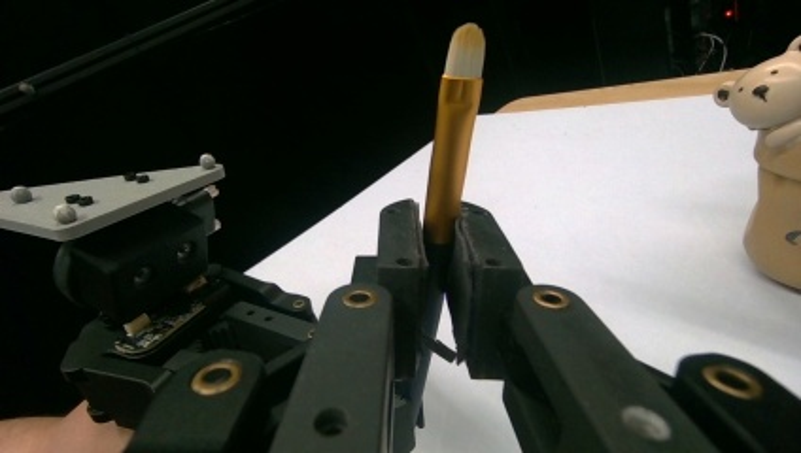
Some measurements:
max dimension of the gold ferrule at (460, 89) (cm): 4
